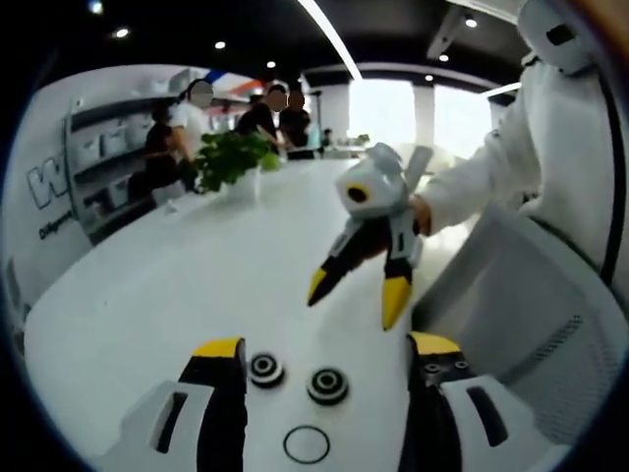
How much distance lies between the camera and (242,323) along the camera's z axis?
268 mm

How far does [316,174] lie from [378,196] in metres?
1.033

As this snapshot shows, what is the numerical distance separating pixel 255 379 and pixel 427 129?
5611mm

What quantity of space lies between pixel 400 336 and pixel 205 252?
17.62 inches

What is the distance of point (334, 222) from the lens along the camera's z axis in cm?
56.0

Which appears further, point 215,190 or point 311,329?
point 215,190

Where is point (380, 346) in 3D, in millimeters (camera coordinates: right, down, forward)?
(74, 131, 229)

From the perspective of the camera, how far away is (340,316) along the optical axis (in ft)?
0.917

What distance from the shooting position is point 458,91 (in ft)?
10.947

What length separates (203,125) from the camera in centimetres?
121.7

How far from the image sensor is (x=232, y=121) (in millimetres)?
2841

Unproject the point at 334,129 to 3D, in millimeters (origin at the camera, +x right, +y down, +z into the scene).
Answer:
(331, -2843, 4788)

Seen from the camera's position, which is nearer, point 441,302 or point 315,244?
point 441,302

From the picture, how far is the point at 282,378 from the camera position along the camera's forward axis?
19.5 cm

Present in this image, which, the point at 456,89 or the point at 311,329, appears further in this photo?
the point at 456,89

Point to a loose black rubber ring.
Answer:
[306,444]

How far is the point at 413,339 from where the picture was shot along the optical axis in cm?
9.2

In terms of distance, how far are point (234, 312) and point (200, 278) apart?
0.133m
